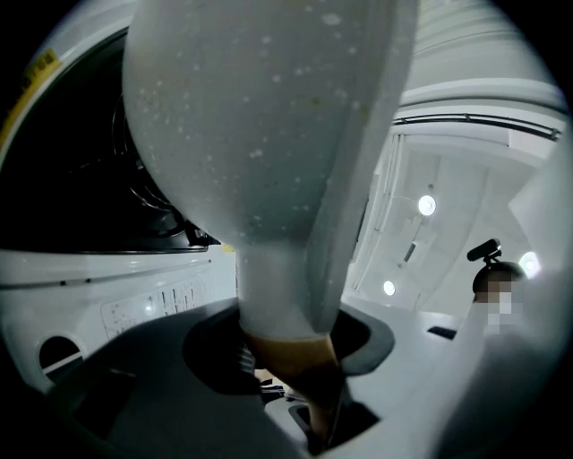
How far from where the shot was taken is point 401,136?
9.035 feet

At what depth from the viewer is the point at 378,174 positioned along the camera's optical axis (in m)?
3.693

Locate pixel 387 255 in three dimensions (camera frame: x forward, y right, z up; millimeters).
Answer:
(4246, 3562, -1015)

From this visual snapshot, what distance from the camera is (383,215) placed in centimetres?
394.2

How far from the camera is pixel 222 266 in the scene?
486 mm

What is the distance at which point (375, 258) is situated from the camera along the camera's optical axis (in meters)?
4.738

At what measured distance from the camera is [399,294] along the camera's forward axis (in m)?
3.677

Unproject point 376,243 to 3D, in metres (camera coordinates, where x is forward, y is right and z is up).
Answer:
(4.307, 3.097, -0.545)

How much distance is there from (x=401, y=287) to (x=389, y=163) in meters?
4.098

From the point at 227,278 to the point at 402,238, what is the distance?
5009mm

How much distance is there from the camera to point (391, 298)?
394.9 centimetres

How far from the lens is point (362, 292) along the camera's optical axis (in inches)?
208.05

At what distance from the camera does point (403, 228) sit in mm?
3590

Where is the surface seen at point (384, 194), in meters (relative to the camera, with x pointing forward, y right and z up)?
(3.812, 3.103, 1.103)

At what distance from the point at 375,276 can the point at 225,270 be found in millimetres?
5896
